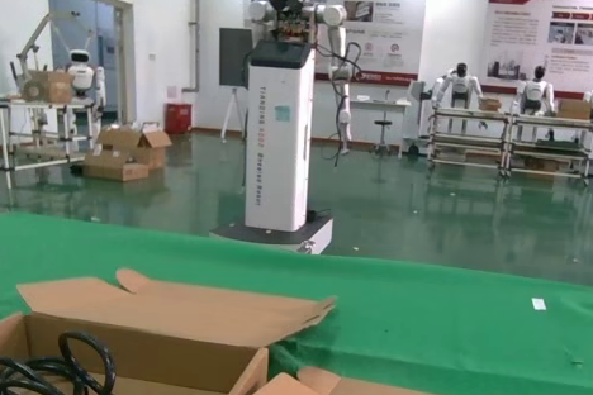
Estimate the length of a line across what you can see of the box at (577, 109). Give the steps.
True span ≈ 40.0 cm
Edge pixels: (558, 107), (590, 111)
Apparent span = √((590 − 558)² + (111 − 107)²) = 32 px
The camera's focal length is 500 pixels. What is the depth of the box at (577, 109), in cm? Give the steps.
Depth = focal length × true span ÷ apparent span = 500 × 40.0 ÷ 32 = 625.0 cm
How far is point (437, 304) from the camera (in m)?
0.68
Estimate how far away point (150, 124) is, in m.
5.52
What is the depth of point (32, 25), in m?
5.00
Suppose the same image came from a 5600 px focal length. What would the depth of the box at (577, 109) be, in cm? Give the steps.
Depth = focal length × true span ÷ apparent span = 5600 × 40.0 ÷ 32 = 7000.0 cm
